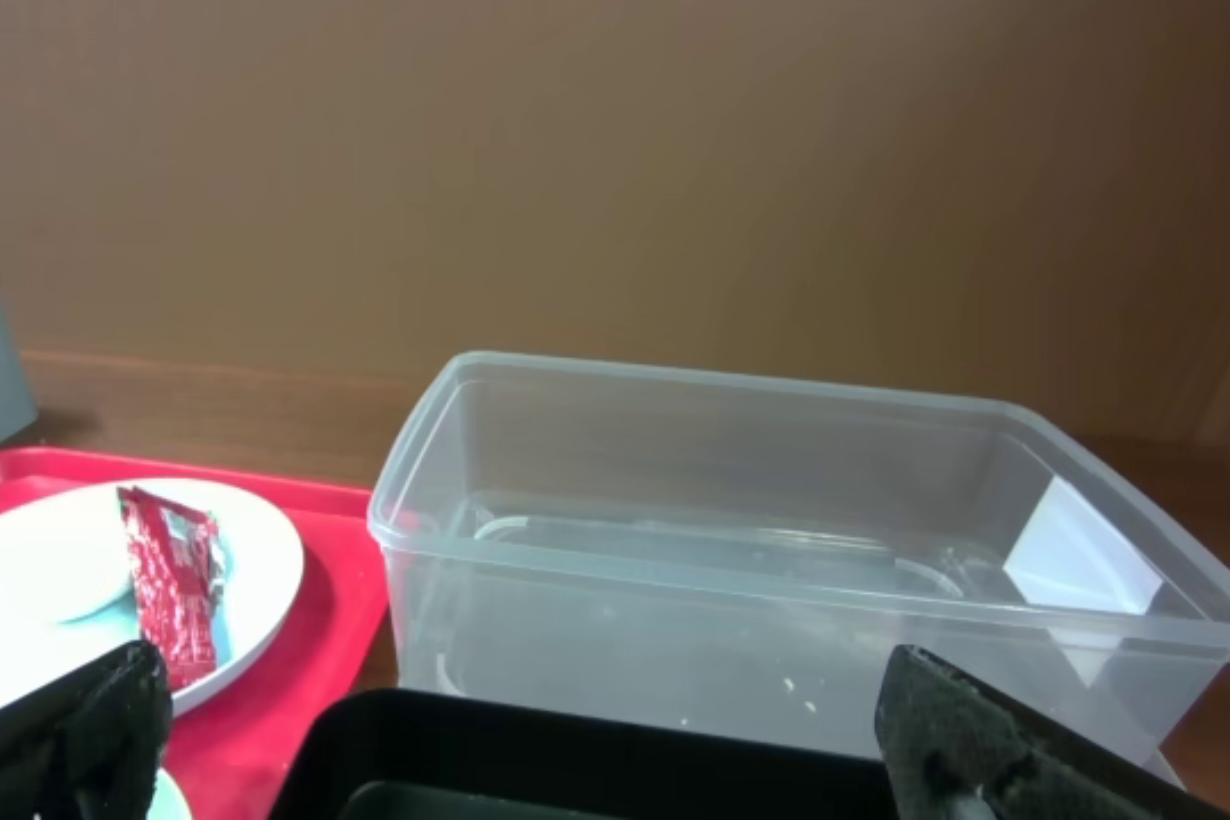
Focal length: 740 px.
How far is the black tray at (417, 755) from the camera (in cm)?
25.4
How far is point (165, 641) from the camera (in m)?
0.323
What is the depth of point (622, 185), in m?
0.549
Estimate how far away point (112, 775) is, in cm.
8.3
